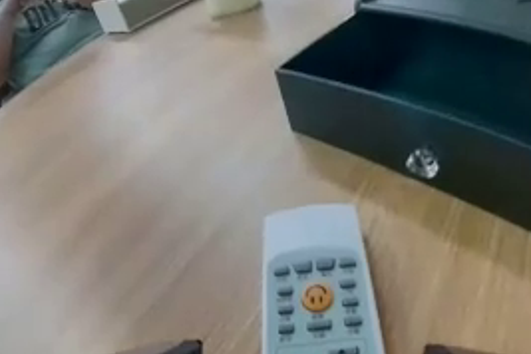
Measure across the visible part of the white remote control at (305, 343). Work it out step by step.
True size ≈ 5.4 cm
Opposite edges: (263, 344), (383, 342)
Size in pixels = sqrt((383 - 263)^2 + (344 - 342)^2) = 120 px
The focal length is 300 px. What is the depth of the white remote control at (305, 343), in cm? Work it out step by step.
Distance from the camera = focal length * true size / size in pixels = 300 * 5.4 / 120 = 13.5 cm
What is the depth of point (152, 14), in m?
0.58
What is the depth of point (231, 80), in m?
0.32
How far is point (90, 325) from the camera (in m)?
0.16
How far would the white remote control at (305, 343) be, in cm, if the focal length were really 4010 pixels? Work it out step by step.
Distance from the camera = focal length * true size / size in pixels = 4010 * 5.4 / 120 = 180.4 cm
